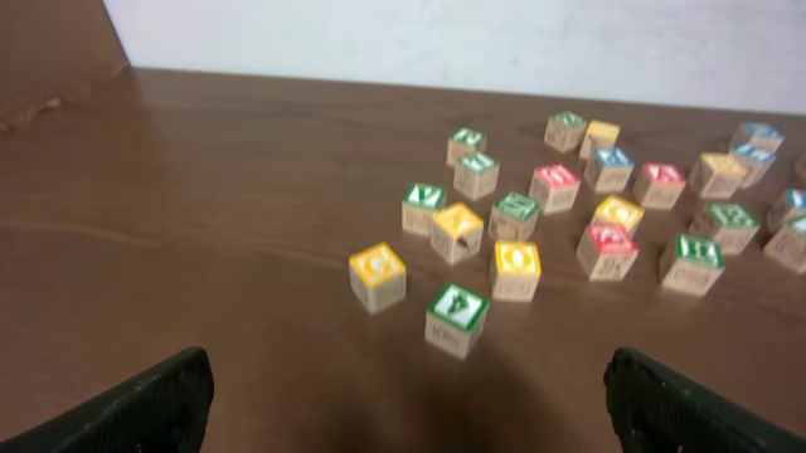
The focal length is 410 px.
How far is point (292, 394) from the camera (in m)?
0.242
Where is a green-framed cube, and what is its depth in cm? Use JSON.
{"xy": [516, 209], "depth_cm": 32.4}
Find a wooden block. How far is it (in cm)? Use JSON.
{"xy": [375, 264], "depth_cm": 28.1}
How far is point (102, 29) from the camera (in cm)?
58.0
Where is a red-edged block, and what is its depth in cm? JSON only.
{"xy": [608, 249], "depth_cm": 29.3}
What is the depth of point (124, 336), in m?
0.271
